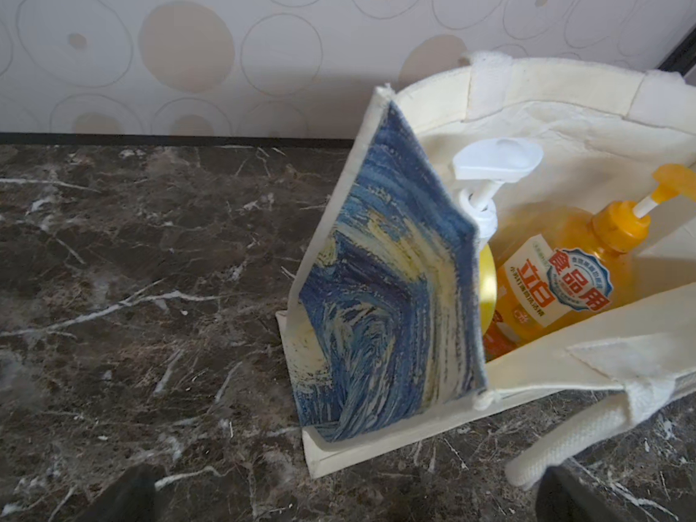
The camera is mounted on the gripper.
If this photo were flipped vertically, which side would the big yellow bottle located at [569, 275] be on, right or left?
right
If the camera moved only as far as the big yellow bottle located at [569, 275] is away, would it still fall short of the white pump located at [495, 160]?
no
